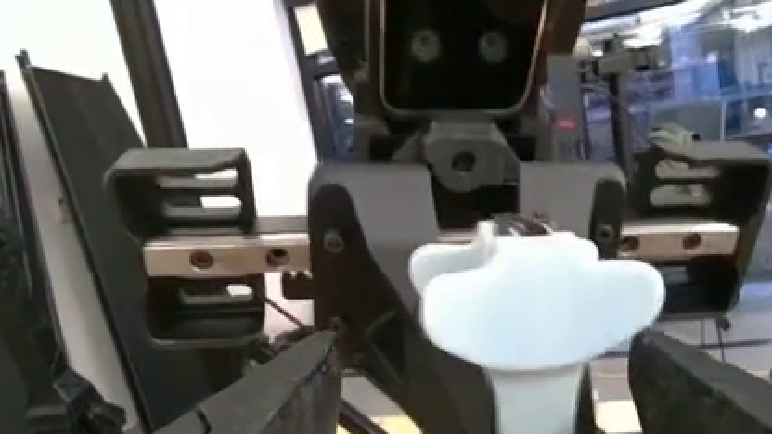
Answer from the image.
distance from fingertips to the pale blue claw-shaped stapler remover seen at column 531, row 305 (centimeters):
2.3
